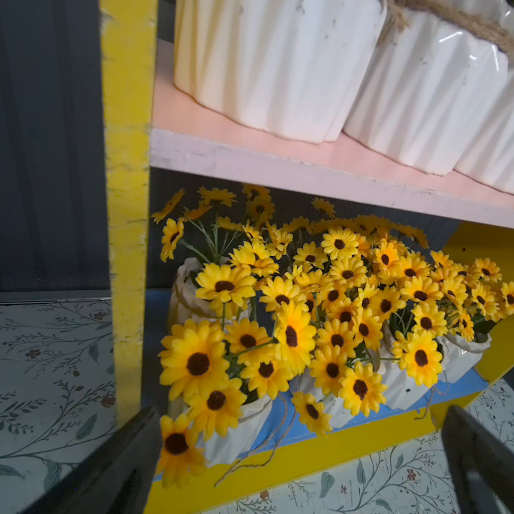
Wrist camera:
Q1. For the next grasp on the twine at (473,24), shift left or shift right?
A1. Right

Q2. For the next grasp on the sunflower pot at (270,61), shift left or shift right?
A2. Left

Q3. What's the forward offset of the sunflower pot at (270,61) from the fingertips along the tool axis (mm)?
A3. 67 mm

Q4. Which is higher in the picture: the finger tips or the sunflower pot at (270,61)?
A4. The sunflower pot at (270,61)

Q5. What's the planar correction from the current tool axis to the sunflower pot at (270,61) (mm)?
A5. 11 mm to the left, 101 mm up

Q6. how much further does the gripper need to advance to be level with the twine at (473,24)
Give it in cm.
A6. 10.9 cm

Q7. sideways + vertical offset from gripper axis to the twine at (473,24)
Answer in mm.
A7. 83 mm to the right, 119 mm up

